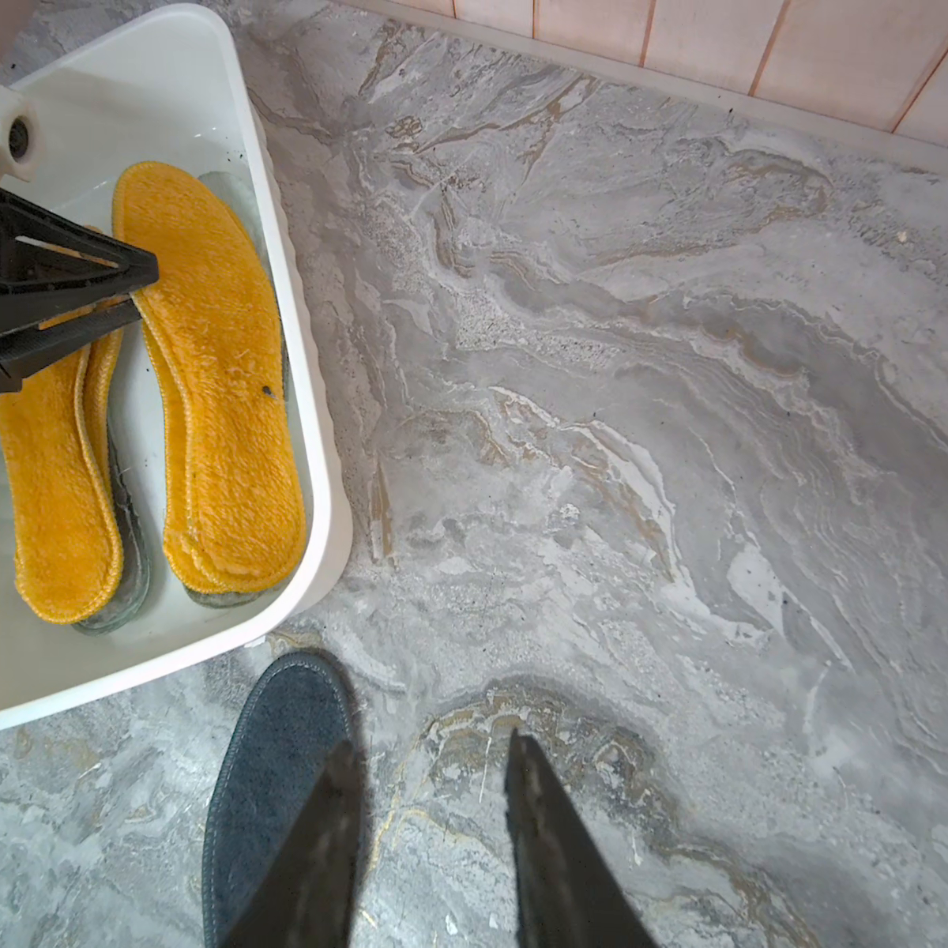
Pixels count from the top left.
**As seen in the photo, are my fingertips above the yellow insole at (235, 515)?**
no

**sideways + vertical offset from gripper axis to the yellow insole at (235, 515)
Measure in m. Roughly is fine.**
left: 0.11 / down: 0.05

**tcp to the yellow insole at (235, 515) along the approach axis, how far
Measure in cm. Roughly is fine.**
17

